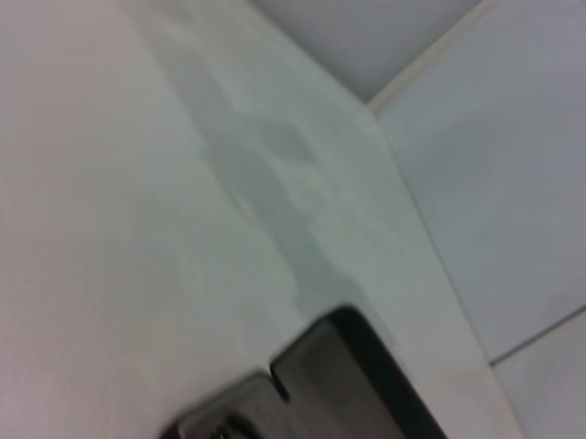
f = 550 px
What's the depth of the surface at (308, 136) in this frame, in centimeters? 54.8
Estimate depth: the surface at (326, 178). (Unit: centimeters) 52.0
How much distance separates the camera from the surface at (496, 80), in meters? 0.593
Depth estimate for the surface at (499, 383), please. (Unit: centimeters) 52.8
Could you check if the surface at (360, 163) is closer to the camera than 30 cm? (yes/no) no
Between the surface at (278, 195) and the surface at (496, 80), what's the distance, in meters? 0.304
